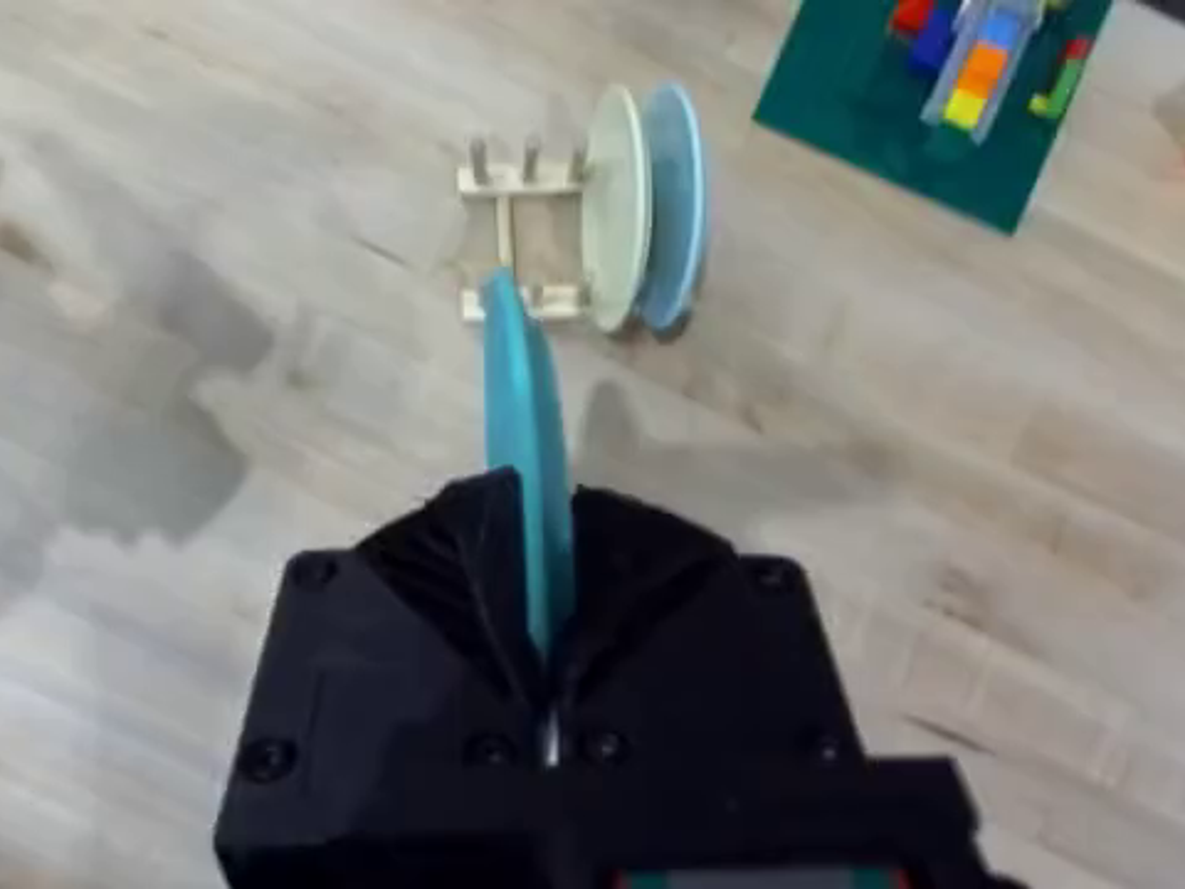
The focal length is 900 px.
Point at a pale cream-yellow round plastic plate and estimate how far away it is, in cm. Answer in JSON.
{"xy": [618, 218], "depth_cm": 42.5}
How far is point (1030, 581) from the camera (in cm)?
49.8
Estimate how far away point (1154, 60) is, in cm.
51.0
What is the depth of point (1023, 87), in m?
0.502
